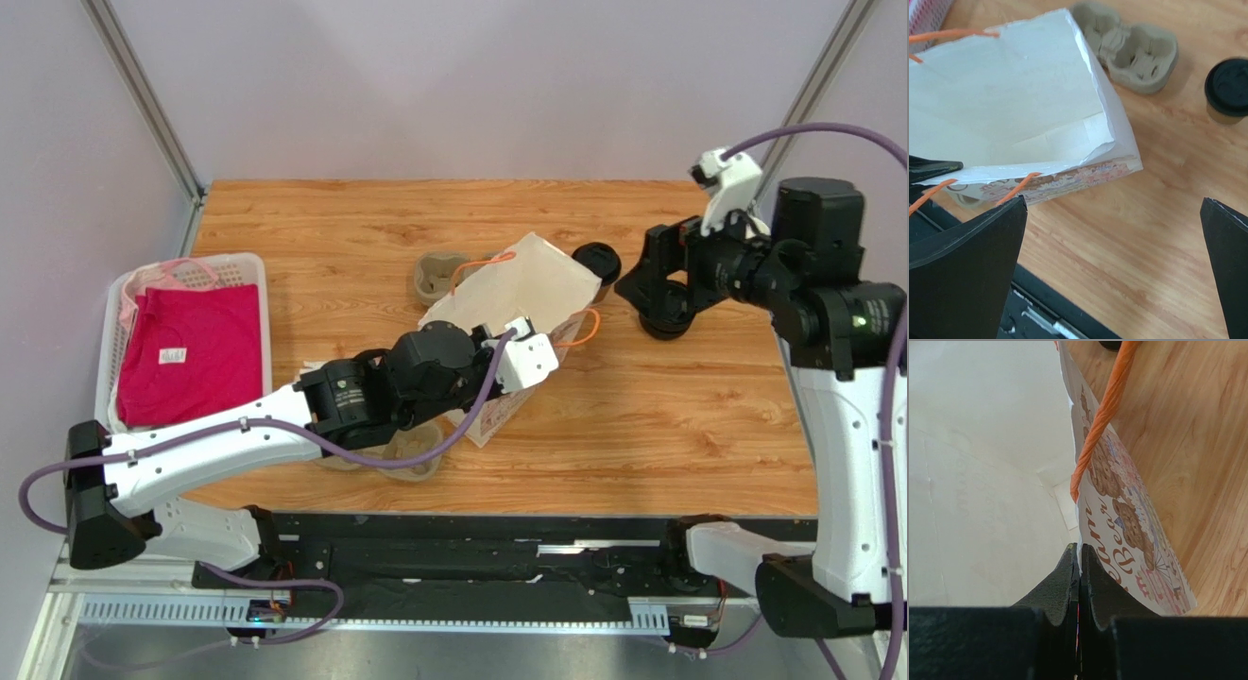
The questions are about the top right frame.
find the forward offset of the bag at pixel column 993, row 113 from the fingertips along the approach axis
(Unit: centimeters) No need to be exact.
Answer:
21 cm
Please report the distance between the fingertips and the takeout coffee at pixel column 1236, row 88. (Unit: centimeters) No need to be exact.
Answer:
35 cm
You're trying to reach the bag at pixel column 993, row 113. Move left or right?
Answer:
Left
